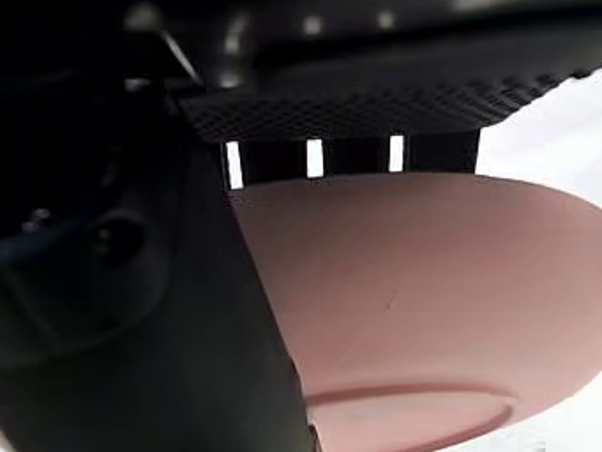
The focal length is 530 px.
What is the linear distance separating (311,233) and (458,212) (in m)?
0.02

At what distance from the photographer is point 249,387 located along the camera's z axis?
63mm

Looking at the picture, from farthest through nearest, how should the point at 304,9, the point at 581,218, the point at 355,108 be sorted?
1. the point at 581,218
2. the point at 355,108
3. the point at 304,9

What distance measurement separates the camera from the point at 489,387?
113mm

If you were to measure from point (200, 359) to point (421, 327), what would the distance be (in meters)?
0.05

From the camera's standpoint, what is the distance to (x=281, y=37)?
2.09 inches

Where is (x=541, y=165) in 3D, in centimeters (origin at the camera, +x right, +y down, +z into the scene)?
(32.5, -8.1, 71.9)

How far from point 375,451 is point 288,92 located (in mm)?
144

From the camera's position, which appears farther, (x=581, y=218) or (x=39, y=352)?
(x=581, y=218)

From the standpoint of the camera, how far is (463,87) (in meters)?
0.06

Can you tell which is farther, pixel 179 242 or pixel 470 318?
pixel 470 318

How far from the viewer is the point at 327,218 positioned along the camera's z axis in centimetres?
8.3

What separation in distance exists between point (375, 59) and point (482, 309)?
56 mm

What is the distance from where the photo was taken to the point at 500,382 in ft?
0.36

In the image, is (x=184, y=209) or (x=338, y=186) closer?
(x=184, y=209)

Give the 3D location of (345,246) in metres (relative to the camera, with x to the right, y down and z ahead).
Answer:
(0.007, 0.003, 0.086)

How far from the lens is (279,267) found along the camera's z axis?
3.37 inches

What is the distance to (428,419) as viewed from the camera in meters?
0.13

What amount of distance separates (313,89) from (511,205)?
43 mm

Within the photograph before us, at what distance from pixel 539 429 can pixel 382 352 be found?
0.52 metres

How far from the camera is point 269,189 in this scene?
81 millimetres

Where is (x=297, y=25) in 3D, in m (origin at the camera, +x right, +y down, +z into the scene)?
(0.000, -0.018, 0.052)

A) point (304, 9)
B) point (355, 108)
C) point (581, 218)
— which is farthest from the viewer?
point (581, 218)
